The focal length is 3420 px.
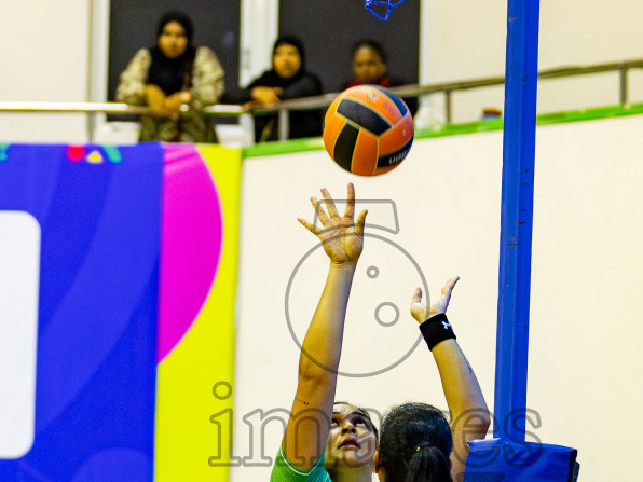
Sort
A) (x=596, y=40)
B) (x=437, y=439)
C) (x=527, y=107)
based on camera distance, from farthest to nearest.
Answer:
(x=596, y=40) > (x=527, y=107) > (x=437, y=439)

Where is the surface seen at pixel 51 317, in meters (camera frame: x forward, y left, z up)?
(17.41, 1.38, -0.39)

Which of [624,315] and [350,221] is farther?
[624,315]

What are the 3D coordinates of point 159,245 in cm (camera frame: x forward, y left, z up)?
(1743, 83, -2)

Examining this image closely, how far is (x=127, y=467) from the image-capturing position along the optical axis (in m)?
17.2

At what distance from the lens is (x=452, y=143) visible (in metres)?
16.5

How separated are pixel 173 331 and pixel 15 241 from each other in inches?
37.4

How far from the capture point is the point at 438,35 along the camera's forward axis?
2008 centimetres

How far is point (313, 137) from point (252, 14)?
3.33 meters

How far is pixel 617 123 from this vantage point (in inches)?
611

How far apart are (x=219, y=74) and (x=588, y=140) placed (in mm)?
3989

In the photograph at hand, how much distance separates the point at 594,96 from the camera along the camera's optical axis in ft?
62.1

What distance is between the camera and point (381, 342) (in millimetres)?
16584

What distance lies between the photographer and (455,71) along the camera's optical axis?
1988cm

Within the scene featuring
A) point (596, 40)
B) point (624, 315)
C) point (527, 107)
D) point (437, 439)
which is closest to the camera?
point (437, 439)

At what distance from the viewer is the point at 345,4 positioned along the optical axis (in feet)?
68.9

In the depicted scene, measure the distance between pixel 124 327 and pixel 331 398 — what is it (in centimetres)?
883

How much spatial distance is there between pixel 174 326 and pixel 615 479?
3051mm

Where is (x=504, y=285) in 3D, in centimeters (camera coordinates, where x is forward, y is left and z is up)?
(1032, -55, -13)

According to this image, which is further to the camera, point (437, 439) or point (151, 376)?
point (151, 376)

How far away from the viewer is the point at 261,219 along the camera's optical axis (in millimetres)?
17460

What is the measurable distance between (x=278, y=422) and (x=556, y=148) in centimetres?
228

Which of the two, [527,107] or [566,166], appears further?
[566,166]
